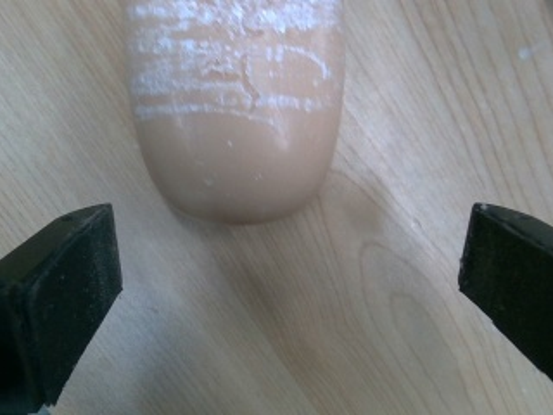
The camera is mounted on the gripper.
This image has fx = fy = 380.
[request] am i right that pixel 204,210 is further from camera than pixel 336,261
Write 1 for yes and 0 for no.
[reply] 0
[request] depth from camera for pixel 552,211
Answer in millimetres. Tell me briefly.
[reply] Measured from the camera, pixel 552,211 is 128 millimeters away.
[request] Distance of pixel 137,156 relative to pixel 102,101 in millimetres? Tell me briefly.
[reply] The 3D distance between pixel 102,101 and pixel 137,156 comes to 20 millimeters.
